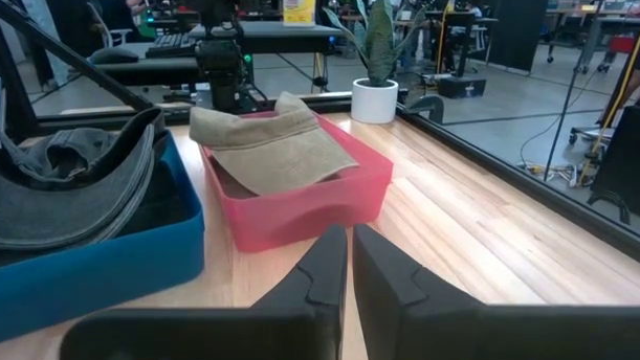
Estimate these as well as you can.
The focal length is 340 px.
Camera-to-surface at column 226, row 111 range (inches)? Roughly is fine. Don't use digits.
Answer:
twenty-eight inches
distance from the surface at column 76, row 147 to the surface at column 528, row 32 (inches)? Roughly is fine. Don't use digits.
Answer:
two hundred six inches
Out of the surface at column 163, row 290 and the surface at column 355, row 99, which one is the farther away?
Answer:
the surface at column 355, row 99
camera to the surface at column 63, row 10 distance pls
In inches, please. Roughly is fine. Don't use digits.
Answer:
one hundred thirty-nine inches
